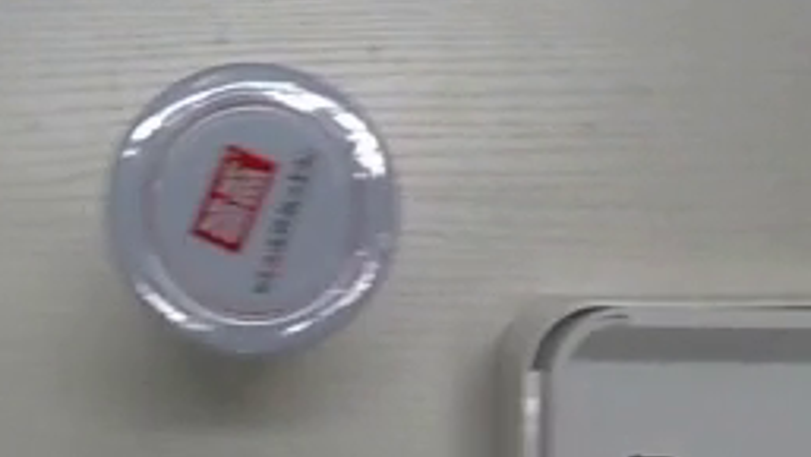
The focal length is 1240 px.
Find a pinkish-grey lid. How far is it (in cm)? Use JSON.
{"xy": [257, 203], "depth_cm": 25.7}
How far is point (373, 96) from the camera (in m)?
0.354
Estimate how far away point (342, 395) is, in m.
0.353
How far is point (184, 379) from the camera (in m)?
0.350
